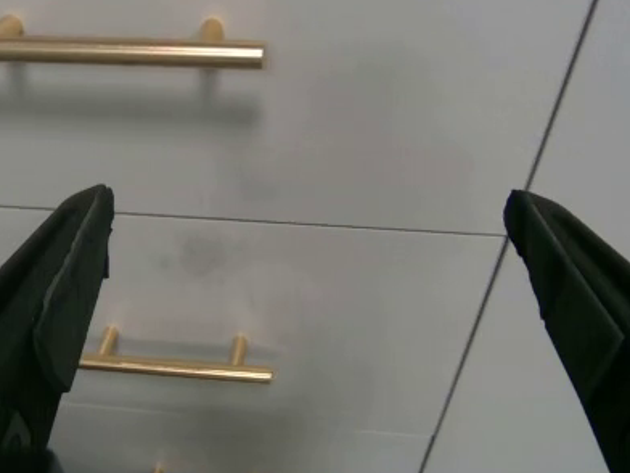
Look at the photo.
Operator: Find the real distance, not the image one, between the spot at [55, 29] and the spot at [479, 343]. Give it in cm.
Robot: 36.6 centimetres
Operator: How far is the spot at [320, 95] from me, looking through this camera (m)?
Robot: 0.271 metres
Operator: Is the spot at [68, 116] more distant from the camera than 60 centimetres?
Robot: no
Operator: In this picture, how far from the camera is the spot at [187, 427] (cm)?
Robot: 54.4 centimetres
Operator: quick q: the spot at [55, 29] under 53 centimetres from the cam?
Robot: yes
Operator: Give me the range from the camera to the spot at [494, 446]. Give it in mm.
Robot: 561 millimetres
